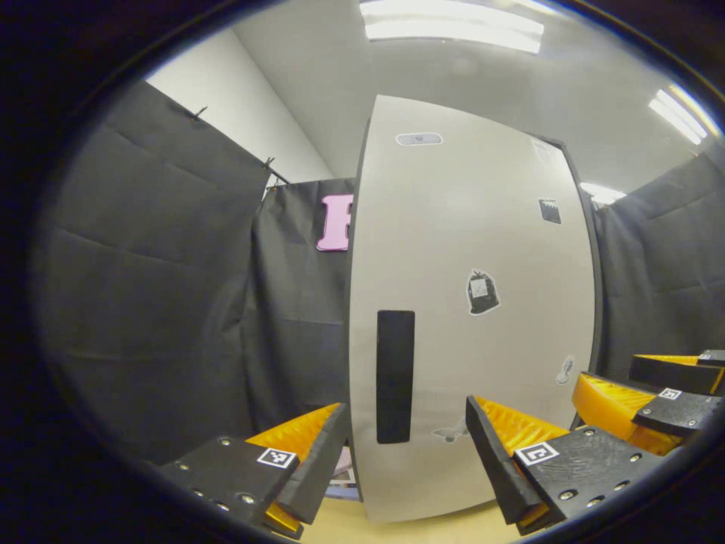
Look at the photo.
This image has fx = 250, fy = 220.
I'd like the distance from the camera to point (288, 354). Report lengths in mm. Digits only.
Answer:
915
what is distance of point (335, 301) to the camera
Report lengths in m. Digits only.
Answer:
0.995
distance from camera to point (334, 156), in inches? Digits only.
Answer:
107.5
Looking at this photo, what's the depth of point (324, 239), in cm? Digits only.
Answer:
111.7
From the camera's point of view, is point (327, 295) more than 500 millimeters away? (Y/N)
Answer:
Y
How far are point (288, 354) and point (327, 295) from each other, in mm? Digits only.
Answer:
331
